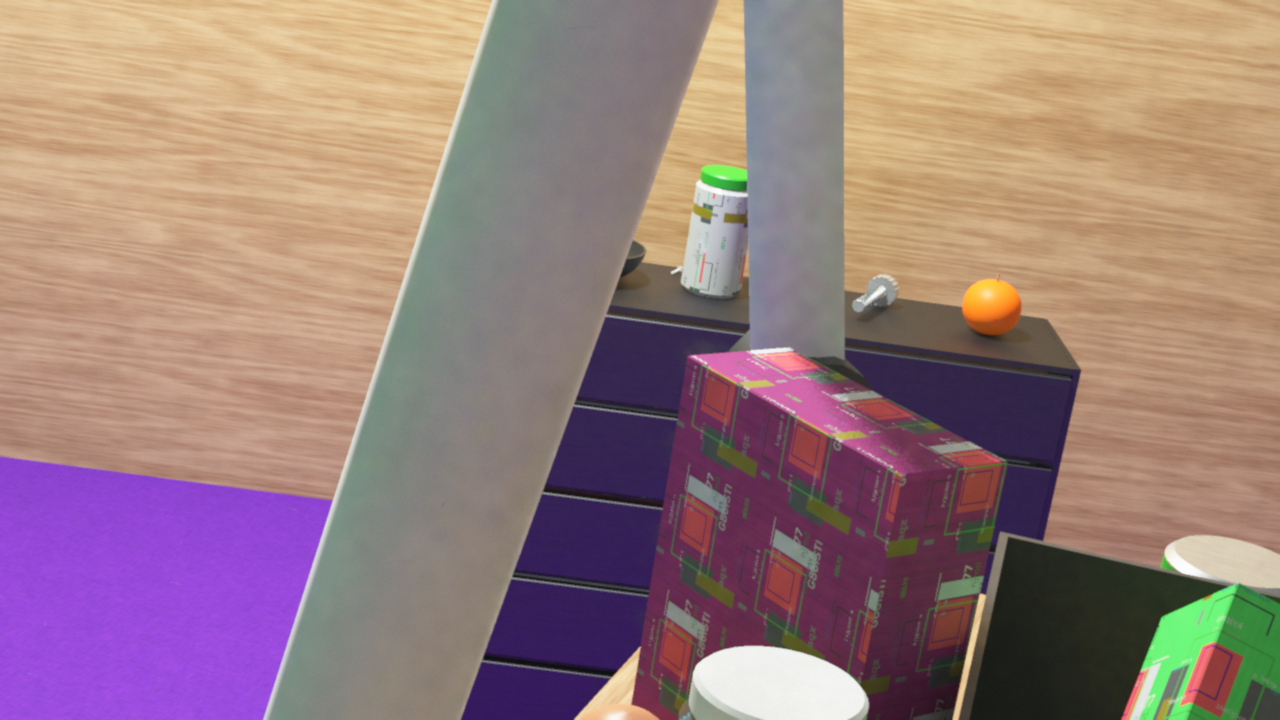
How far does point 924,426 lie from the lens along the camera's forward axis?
3.122ft

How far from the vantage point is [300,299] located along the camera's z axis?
316.4 cm

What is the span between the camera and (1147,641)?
3.479ft

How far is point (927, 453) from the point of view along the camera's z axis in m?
0.917

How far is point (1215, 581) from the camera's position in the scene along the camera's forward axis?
3.433 ft

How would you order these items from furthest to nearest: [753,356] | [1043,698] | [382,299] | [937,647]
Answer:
[382,299], [1043,698], [753,356], [937,647]

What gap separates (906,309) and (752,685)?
1.838 m

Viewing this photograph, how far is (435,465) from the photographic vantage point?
0.557 meters

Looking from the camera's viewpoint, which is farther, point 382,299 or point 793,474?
point 382,299

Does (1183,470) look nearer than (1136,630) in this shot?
No

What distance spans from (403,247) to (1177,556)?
84.77 inches

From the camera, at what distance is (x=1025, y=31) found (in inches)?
120.12

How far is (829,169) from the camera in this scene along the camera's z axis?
106.9 cm

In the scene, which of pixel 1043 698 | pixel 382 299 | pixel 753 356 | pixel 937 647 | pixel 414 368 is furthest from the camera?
pixel 382 299

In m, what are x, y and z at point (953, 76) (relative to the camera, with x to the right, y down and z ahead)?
(0.457, -0.413, 3.070)

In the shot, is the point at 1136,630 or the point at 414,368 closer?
the point at 414,368

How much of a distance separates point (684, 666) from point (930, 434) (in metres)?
0.176

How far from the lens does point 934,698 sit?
3.112ft

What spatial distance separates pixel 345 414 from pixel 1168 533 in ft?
4.244

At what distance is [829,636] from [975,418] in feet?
5.184

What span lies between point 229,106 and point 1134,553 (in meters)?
1.549

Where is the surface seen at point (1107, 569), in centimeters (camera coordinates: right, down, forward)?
(23.4, 10.5, 105.5)

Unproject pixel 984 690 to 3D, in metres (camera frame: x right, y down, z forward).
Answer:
(0.178, 0.171, 1.088)
